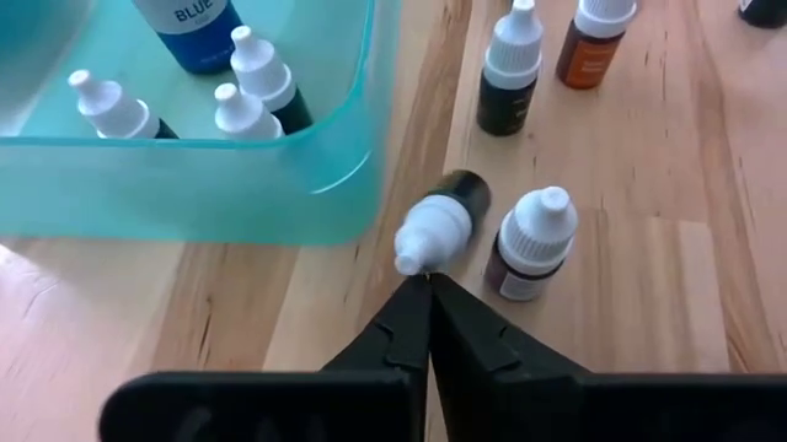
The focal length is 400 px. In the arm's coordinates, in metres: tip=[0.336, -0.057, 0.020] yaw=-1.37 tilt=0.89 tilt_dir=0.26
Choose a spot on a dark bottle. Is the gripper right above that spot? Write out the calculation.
Dark bottle: at (440, 221)
Where the gripper would land: (433, 293)
Offset right in the picture ~ 0.002 m
Offset up in the picture ~ 0.014 m
Picture right, in the arm's axes = (cos(yaw), sin(yaw)) = (cos(-1.37), sin(-1.37)) = (0.199, -0.980)
Picture up, in the arm's axes = (-sin(yaw), cos(yaw)) = (0.980, 0.199)
Move = offset right * picture right + offset up * picture up = 0.002 * (0.199, -0.980) + 0.014 * (0.980, 0.199) = (0.014, 0.001) m
Goal = tip + move = (0.336, -0.057) + (0.014, 0.001) = (0.350, -0.056) m
Distance to move = sqrt(0.014**2 + 0.001**2) = 0.014 m
Lined up (within 0.02 m)? 0.014 < 0.02, so yes
